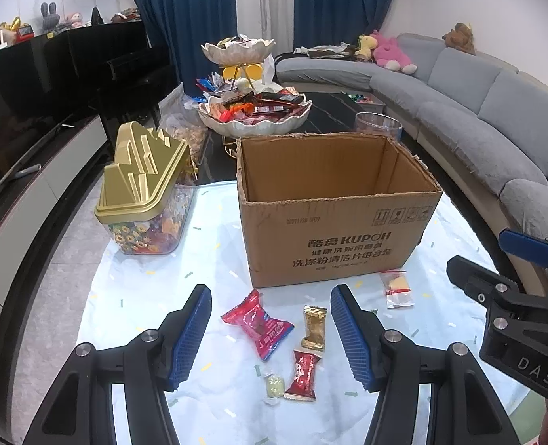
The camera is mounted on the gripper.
**Question:** Given point (329, 68) and point (253, 146), return the one farther from the camera.
**Answer:** Point (329, 68) is more distant.

**Question:** Looking at this photo, what's the depth of point (66, 281)? In centimetres, please. Round it.
**Answer:** The camera is 77 cm from point (66, 281).

**Question:** Point (72, 213) vs point (261, 110), which is nearer the lens?
**Answer:** point (261, 110)

